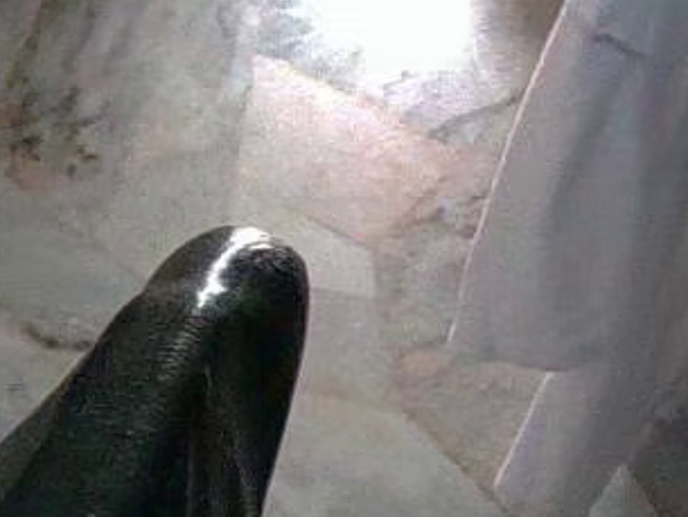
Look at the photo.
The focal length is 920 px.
1. In terms of distance to the camera, which is greater: point column 650, row 73 or point column 307, row 84?
point column 307, row 84
2. From where the camera sits, does point column 323, row 459 lie nearer than point column 55, row 208? (Y/N)
Y
3. Can you tell how far point column 499, row 224 is from the camera? (in millimeters) Leave out the unit.
521
4. I need to know which of point column 34, row 14 and point column 513, row 249 is farther from the camera.
point column 34, row 14
5. I'd like to know the distance between point column 499, row 224 and point column 323, row 459. (in millimeters) Leave out the unit.
417
